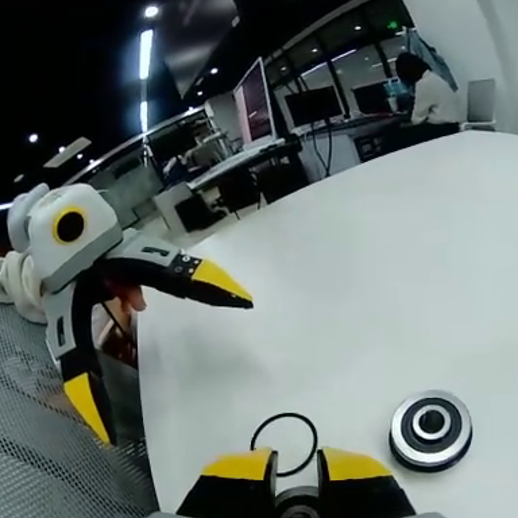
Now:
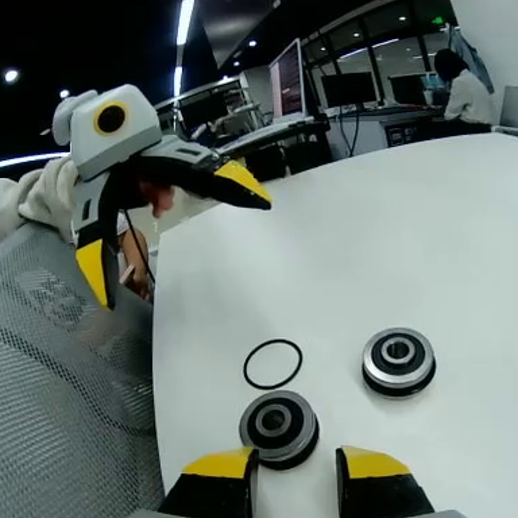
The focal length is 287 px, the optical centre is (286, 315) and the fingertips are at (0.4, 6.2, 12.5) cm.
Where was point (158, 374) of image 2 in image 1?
[150, 438]
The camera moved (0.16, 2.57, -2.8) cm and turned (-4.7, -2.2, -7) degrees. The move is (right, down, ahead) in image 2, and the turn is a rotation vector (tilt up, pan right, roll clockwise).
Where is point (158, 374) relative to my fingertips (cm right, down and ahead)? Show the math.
Match in image 1: (150, 438)
Lens distortion: too large to triangulate
Estimated depth ≈ 22.8 cm
Right of the camera ≈ -11.1 cm
Down from the camera ≈ 5.1 cm
Offset = (right, down, depth) - fingertips = (-11.1, 5.1, 22.8) - (0.4, 6.2, 12.5) = (-11.5, -1.1, 10.3) cm
Is that point where the fingertips would close? no
